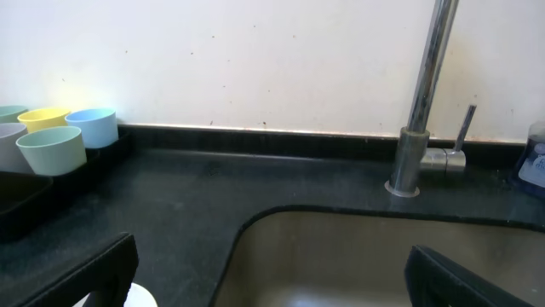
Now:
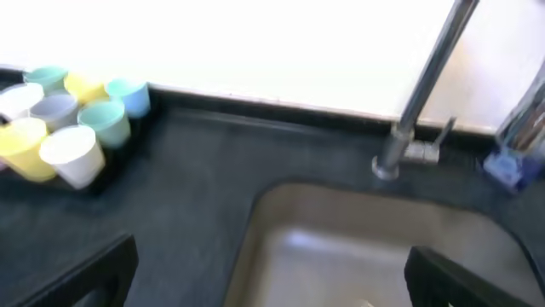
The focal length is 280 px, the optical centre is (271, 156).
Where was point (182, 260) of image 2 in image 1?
out of view
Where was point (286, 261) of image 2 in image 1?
out of view
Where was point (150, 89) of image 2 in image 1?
[120, 125]
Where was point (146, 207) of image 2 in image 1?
[86, 249]
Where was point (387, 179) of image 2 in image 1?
[407, 196]
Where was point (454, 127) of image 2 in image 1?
[468, 141]
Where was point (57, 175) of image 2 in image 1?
out of view
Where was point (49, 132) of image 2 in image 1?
out of view
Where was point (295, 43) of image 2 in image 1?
[279, 58]
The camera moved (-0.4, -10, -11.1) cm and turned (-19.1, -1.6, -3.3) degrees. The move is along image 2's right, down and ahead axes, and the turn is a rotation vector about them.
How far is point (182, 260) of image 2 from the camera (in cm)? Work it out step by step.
Same point in image 1: out of view, so can't triangulate
Depth by eye ≈ 39.7 cm
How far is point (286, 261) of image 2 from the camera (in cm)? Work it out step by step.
Same point in image 1: out of view, so can't triangulate
Depth by eye ≈ 41.4 cm
